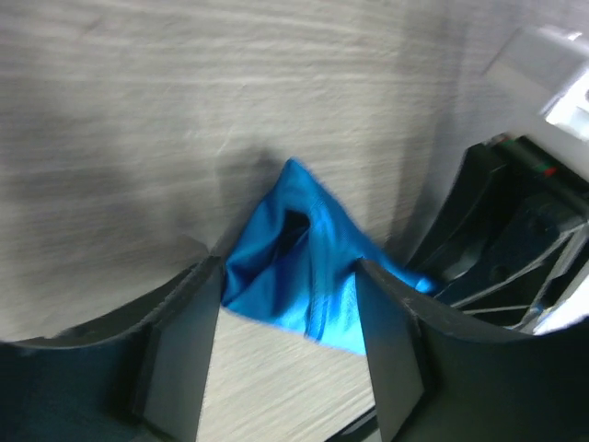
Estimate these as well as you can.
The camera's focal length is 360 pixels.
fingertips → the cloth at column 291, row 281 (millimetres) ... 7
